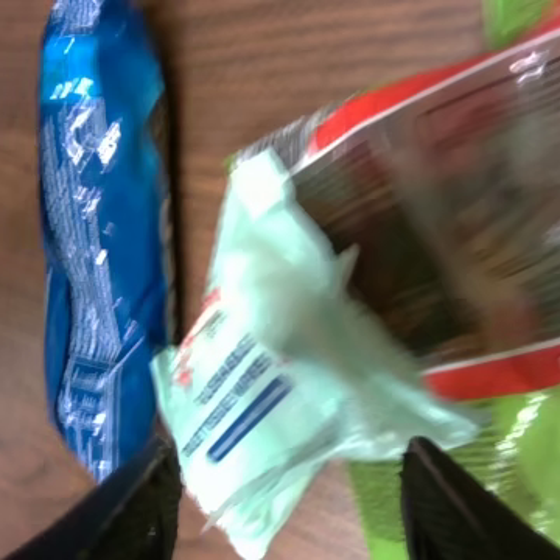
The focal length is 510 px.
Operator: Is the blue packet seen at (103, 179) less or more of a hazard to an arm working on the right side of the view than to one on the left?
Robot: less
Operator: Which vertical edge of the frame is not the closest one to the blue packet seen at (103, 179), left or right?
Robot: right
